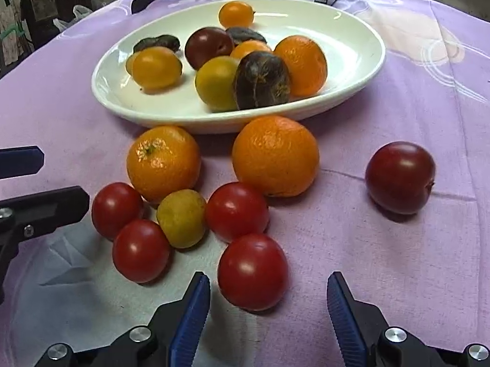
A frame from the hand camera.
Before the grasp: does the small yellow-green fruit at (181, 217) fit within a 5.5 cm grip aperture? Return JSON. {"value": true}
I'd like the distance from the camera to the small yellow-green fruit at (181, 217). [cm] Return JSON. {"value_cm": 13.2}
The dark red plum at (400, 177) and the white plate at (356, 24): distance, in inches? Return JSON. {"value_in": 7.8}
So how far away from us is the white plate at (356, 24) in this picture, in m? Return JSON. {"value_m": 0.241}
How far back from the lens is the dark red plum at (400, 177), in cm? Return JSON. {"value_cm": 13.4}
